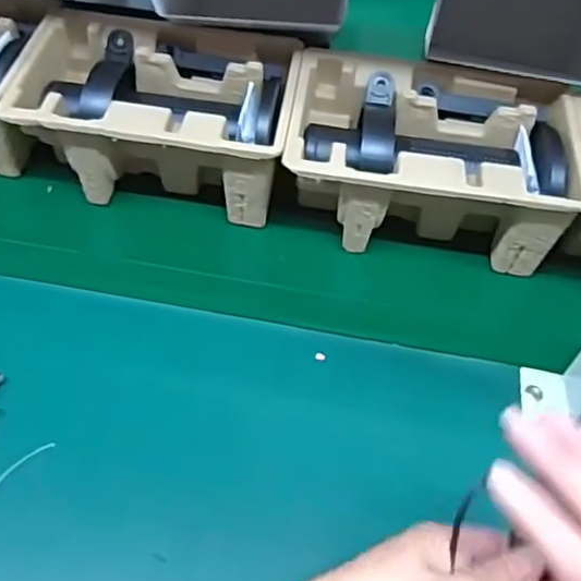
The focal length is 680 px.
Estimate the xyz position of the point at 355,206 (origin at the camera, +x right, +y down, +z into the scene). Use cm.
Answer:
(5.0, -6.9, 52.4)

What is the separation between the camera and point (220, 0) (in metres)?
0.765

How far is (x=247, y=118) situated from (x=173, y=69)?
92 millimetres

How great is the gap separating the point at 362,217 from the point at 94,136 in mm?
219

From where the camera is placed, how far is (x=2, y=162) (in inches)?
22.92

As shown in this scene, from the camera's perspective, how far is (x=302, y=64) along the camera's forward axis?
21.39 inches

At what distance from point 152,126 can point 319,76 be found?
0.514 ft

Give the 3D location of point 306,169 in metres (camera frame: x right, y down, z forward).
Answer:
(0.012, -0.091, 0.485)

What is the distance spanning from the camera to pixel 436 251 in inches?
23.70

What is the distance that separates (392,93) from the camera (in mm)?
549

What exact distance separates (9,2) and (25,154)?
14.8cm

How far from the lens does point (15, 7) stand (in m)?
0.591

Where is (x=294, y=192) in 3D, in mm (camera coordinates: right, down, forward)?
(3, -91, 597)

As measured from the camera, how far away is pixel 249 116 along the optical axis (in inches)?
20.77

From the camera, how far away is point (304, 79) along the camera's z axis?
0.535 meters

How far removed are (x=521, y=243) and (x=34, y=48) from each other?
43.2cm

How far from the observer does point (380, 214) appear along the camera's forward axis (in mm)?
528
